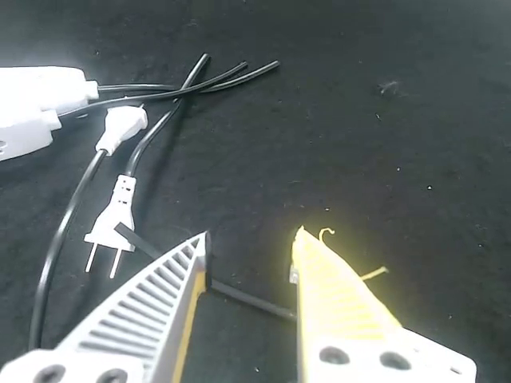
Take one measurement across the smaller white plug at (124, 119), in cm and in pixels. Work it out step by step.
True size ≈ 3.5 cm
Edges: (97, 142), (141, 107)
Size in pixels = sqrt((141 - 97)^2 + (142 - 107)^2) = 56 px
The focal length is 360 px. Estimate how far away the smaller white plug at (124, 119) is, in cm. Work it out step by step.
Depth = focal length * true size / size in pixels = 360 * 3.5 / 56 = 22.5 cm
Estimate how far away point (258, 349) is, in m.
0.18
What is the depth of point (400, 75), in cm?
28.7
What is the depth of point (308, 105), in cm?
26.0
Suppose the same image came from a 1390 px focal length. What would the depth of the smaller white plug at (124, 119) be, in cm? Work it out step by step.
Depth = focal length * true size / size in pixels = 1390 * 3.5 / 56 = 86.9 cm
